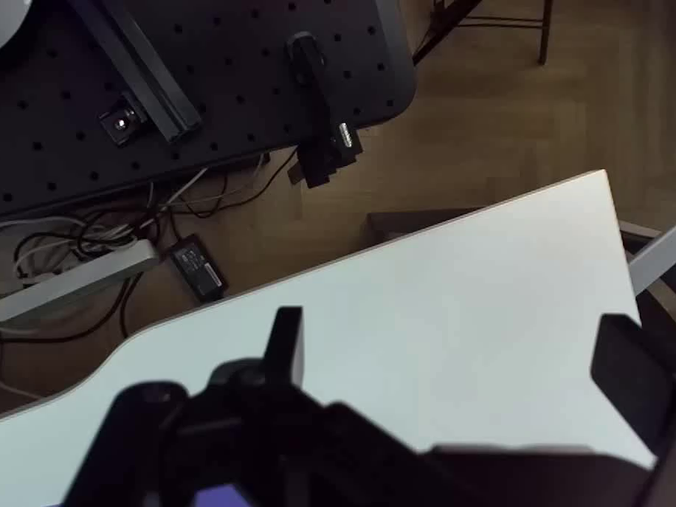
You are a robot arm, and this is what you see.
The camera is 482 mm above the table.
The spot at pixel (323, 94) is 40 mm above the table.
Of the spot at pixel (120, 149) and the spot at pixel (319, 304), the spot at pixel (319, 304) is lower.
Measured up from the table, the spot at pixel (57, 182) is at 37 mm.
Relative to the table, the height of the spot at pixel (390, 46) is 15 mm.
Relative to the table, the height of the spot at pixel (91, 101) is 38 mm.
